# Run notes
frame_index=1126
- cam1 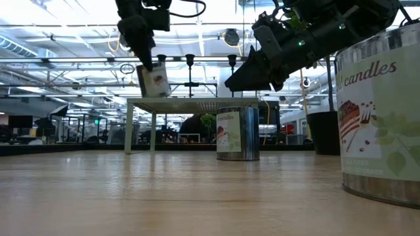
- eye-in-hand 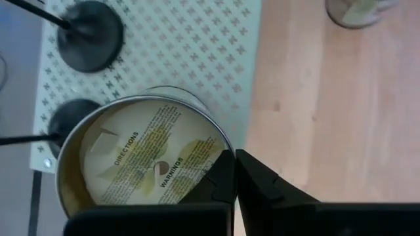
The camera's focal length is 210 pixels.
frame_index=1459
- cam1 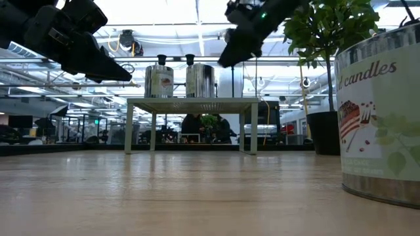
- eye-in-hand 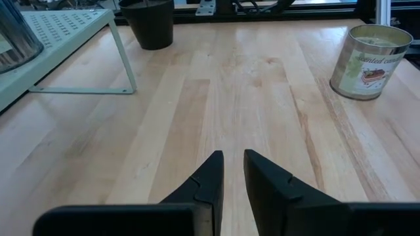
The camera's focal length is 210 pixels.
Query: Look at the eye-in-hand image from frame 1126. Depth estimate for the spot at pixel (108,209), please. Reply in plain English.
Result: From the lens, the spot at pixel (108,209) is about 3.5cm away.
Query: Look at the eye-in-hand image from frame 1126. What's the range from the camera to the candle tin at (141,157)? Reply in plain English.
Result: As far as I can tell, the candle tin at (141,157) is 12.2cm from the camera.
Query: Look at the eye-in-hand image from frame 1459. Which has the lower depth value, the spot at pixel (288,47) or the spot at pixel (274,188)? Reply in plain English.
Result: In the comparison between the spot at pixel (288,47) and the spot at pixel (274,188), the closer to the camera is the spot at pixel (274,188).
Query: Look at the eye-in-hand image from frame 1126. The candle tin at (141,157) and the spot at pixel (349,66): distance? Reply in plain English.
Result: The spot at pixel (349,66) lies at a distance from the candle tin at (141,157) of about 29.0cm.
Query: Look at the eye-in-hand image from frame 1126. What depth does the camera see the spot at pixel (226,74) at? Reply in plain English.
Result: Seen from the camera, the spot at pixel (226,74) lies at a depth of 17.6cm.
